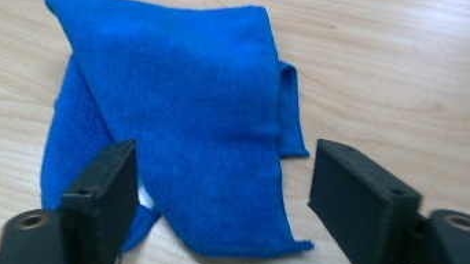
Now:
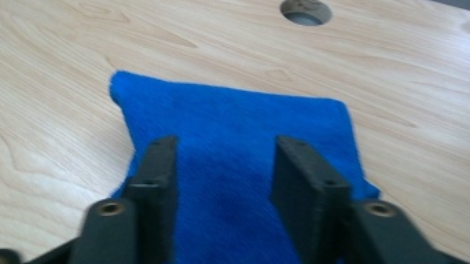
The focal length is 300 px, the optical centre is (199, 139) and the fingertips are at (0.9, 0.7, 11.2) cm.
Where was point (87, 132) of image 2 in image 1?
[42, 65]
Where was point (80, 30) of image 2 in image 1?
out of view
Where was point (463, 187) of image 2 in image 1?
[376, 66]
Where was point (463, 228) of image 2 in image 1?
[372, 95]
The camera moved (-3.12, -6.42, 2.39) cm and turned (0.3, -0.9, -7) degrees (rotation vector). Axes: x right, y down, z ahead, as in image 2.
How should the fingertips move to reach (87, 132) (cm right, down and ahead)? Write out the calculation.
Match in image 1: (42, 65)
Lens distortion: small
With the camera's turn undone = (42, 65) rotated by (-0.3, 0.9, 7) degrees = (58, 49)
Disparity in y = 49 - 132 = -83 px
Pixels from centre = 49 - 139 = -90 px
Depth = (focal length * move down - pixels from centre * move ahead) / disparity = (300 * (-6.42) - (-90) * 2.39) / (-83) = (-1926 - (-215.1)) / (-83) = -1710.9 / (-83) = 20.6 cm
Right of the camera = (x - centre x) * depth / focal length = (87 - 199) * 20.6 / 300 = -7.7 cm
Down from the camera = (y - centre y) * depth / focal length = (132 - 139) * 20.6 / 300 = -0.5 cm
From the fingertips = (right, down, depth) - fingertips = (-7.7, -0.5, 20.6) - (0.9, 0.7, 11.2) = (-8.6, -1.2, 9.4) cm
If I closed now, would that point be between the fingertips? no
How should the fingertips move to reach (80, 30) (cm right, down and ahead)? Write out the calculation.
Match in image 1: out of view, so can't triangulate
Depth: about 26.7 cm
Right of the camera = (x - centre x) * depth / focal length = (80 - 199) * 26.7 / 300 = -10.6 cm
Down from the camera = (y - centre y) * depth / focal length = (30 - 139) * 26.7 / 300 = -9.7 cm
From the fingertips = (right, down, depth) - fingertips = (-10.6, -9.7, 26.7) - (0.9, 0.7, 11.2) = (-11.5, -10.4, 15.5) cm
If I closed now, would that point be between the fingertips? no
